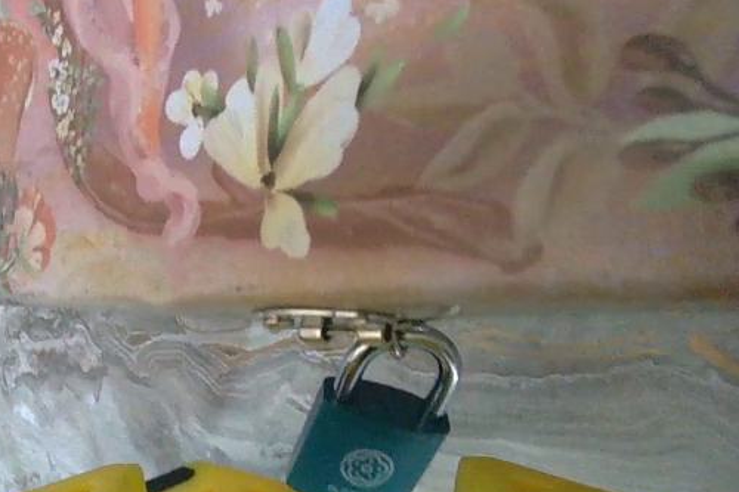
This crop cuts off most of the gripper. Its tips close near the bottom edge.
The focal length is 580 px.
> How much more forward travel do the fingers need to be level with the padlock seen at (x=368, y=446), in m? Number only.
0.013
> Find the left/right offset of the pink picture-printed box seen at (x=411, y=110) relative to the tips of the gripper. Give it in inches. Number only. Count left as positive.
-0.5
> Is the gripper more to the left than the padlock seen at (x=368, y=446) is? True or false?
true
